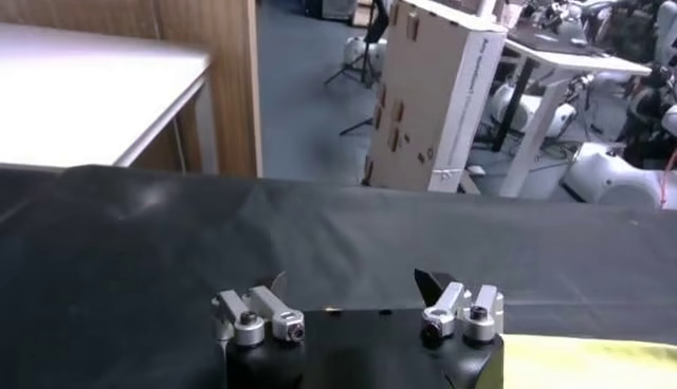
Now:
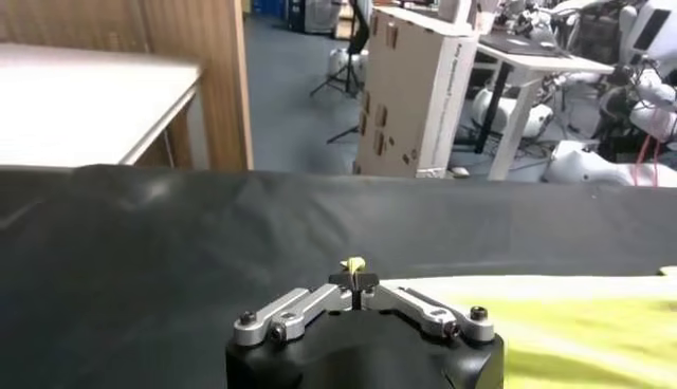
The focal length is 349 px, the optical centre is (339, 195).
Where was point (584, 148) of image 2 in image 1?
[609, 152]
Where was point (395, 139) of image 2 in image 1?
[410, 136]
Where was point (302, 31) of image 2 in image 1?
[318, 16]
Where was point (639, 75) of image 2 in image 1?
[675, 77]
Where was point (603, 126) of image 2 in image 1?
[630, 128]
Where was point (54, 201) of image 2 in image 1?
[39, 207]
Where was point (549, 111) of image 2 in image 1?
[572, 110]
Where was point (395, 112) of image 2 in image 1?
[412, 108]
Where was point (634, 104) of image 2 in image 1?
[667, 108]
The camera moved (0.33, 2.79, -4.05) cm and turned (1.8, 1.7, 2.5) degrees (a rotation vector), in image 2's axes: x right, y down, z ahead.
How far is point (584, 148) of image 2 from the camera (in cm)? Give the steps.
In image 1: (609, 152)
Lens distortion: small
Corrected for the turn = (609, 152) rotated by (-1.8, -1.7, -2.5) degrees = (590, 153)
Parallax in x = 590 - 584 = 6 px, too small to triangulate
Estimated depth: about 195.2 cm
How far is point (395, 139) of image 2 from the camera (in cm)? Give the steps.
In image 1: (410, 136)
Lens distortion: small
Corrected for the turn = (410, 136) rotated by (-1.8, -1.7, -2.5) degrees = (397, 145)
Parallax in y = 145 - 139 = 6 px, too small to triangulate
Estimated depth: about 136.5 cm
